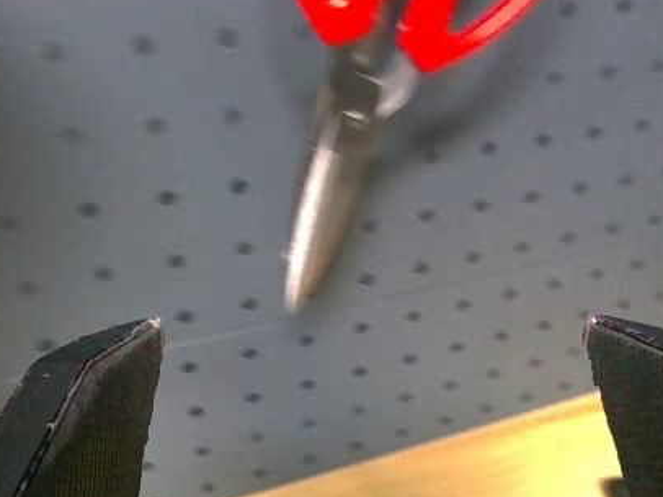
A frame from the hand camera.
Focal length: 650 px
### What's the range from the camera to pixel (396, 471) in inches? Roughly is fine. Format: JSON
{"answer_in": 12}

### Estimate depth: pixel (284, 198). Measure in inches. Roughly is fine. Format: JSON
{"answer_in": 9}

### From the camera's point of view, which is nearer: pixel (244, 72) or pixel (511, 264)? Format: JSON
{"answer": "pixel (244, 72)"}

